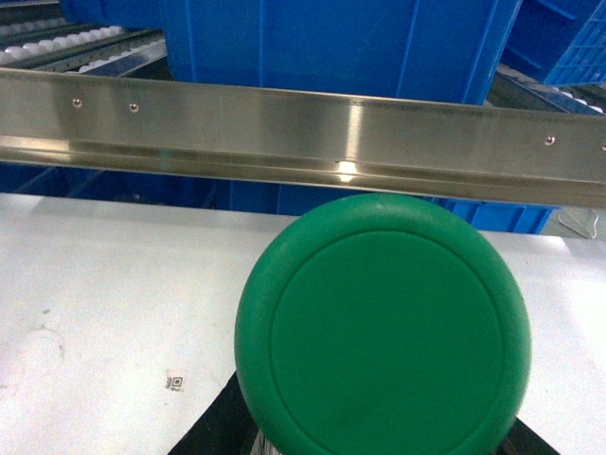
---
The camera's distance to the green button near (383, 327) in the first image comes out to 6 cm.
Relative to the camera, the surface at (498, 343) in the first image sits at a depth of 6 cm.
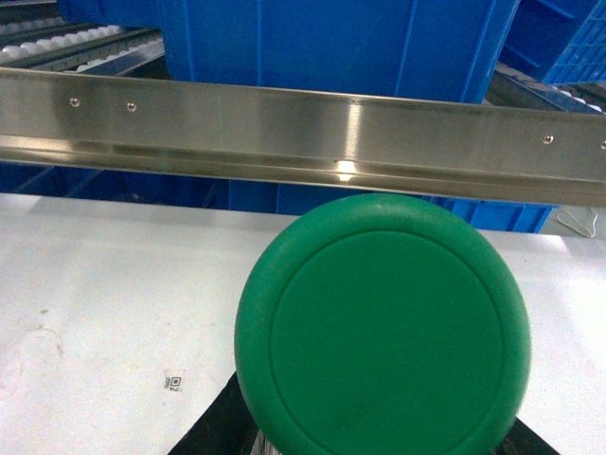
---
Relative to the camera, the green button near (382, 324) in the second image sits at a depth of 6 cm.
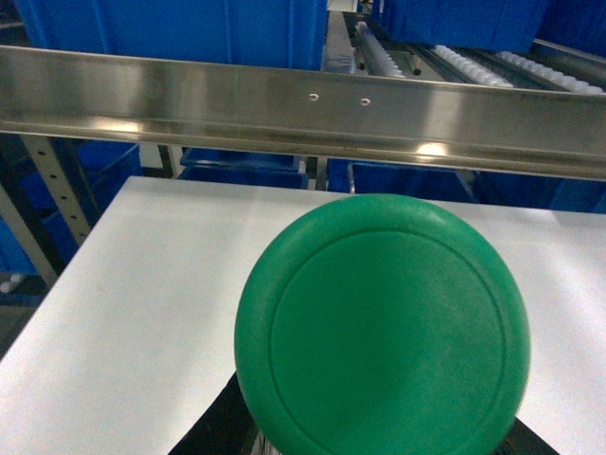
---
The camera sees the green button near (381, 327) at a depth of 6 cm.
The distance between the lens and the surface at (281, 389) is 6 cm.
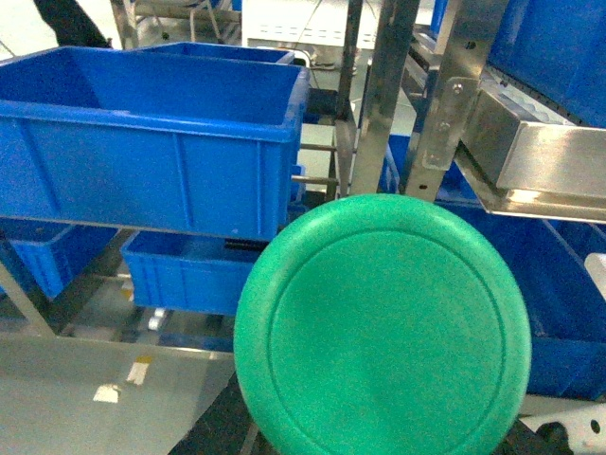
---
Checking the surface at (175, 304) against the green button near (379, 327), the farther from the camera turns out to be the surface at (175, 304).
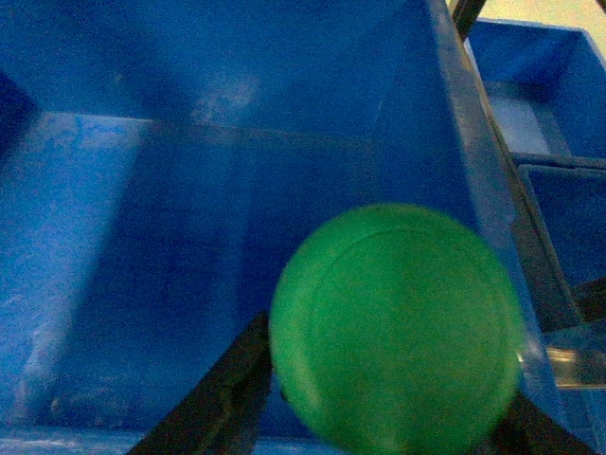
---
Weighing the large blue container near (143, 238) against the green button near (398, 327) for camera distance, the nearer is the green button.
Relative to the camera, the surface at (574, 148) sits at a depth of 85 cm.
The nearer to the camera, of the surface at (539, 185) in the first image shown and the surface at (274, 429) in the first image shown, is the surface at (274, 429) in the first image shown.
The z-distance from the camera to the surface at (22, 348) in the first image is 34 cm.
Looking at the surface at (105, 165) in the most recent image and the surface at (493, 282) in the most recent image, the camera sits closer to the surface at (493, 282) in the most recent image.
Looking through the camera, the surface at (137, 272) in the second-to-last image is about 88 cm away.
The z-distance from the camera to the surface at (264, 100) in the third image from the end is 42 cm.
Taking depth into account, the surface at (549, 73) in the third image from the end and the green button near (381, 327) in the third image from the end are 81 cm apart.
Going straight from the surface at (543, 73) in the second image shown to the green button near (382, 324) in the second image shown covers 62 cm.
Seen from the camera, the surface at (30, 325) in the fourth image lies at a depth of 88 cm.
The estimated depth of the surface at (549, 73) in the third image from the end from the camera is 69 cm.
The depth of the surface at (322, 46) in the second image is 35 cm.
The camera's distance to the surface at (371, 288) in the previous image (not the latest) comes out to 7 cm.
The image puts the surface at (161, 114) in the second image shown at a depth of 36 cm.
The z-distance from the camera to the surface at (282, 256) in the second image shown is 6 cm.
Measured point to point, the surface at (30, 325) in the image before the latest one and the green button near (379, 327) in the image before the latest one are 107 cm apart.
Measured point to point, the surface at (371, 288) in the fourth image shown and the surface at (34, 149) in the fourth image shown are 54 cm apart.
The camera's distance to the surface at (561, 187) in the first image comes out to 40 cm.
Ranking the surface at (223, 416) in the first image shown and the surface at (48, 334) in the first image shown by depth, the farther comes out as the surface at (48, 334) in the first image shown.
